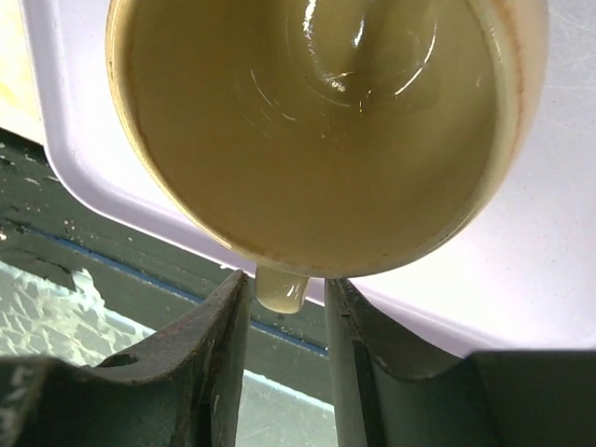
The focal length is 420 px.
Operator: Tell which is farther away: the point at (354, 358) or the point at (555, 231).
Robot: the point at (555, 231)
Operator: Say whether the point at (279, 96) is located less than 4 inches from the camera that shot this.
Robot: no
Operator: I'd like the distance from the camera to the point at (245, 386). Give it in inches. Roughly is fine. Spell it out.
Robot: thirteen inches
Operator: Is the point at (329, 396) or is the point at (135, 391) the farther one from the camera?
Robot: the point at (329, 396)
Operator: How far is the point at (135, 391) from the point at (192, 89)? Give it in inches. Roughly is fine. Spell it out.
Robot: three inches
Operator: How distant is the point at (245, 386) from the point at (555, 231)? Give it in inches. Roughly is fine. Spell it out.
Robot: ten inches
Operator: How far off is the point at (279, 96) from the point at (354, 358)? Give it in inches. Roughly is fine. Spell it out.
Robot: three inches
